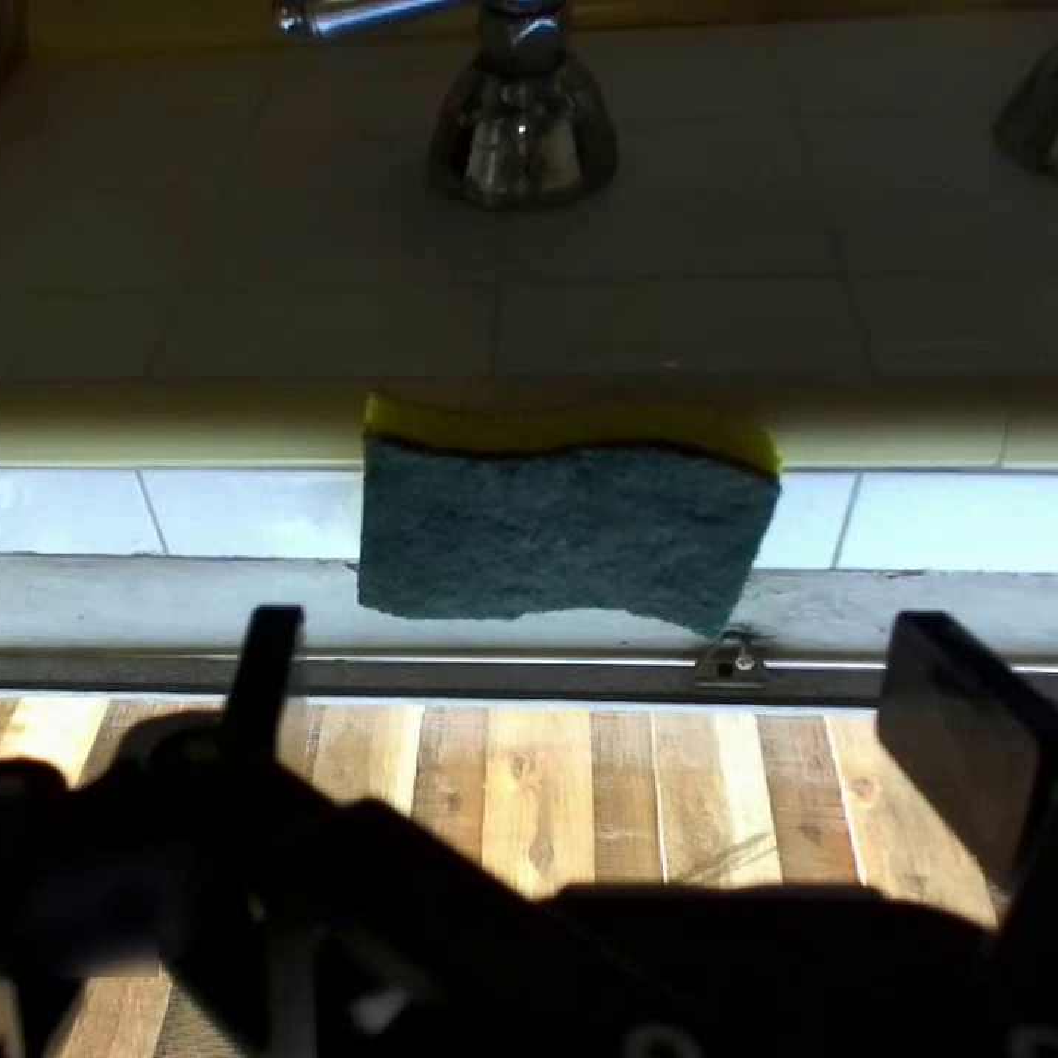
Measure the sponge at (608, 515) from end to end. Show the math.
True size ≈ 11.4 cm
Opposite edges: (364, 501), (768, 525)
Size in pixels = sqrt((768 - 364)^2 + (525 - 501)^2) = 405 px
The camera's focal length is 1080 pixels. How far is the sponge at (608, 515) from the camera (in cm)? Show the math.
Depth = focal length * true size / size in pixels = 1080 * 11.4 / 405 = 30.4 cm
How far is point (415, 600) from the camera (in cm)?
34.7
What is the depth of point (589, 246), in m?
0.365
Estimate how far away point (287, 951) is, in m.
0.095
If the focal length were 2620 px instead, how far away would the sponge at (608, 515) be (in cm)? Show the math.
Depth = focal length * true size / size in pixels = 2620 * 11.4 / 405 = 73.7 cm
